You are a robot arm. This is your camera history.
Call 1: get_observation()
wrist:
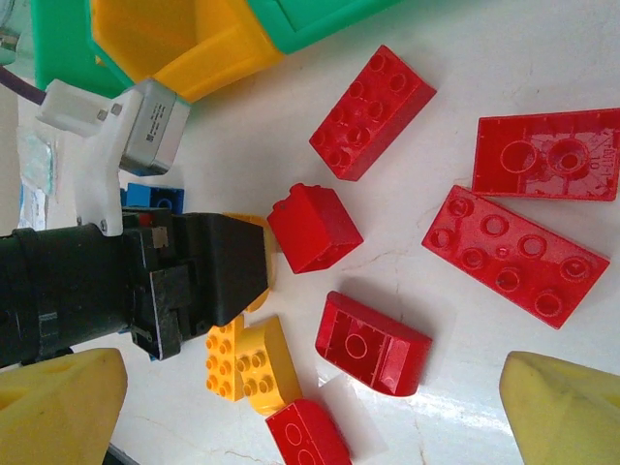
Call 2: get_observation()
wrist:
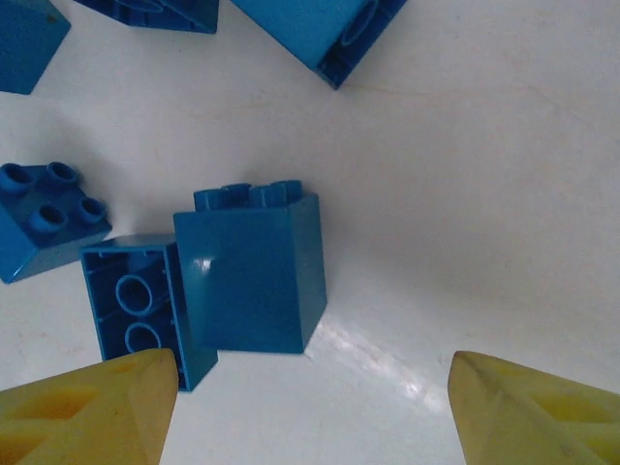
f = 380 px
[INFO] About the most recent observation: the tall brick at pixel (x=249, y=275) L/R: left
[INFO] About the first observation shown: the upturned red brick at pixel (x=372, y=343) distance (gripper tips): 4 inches
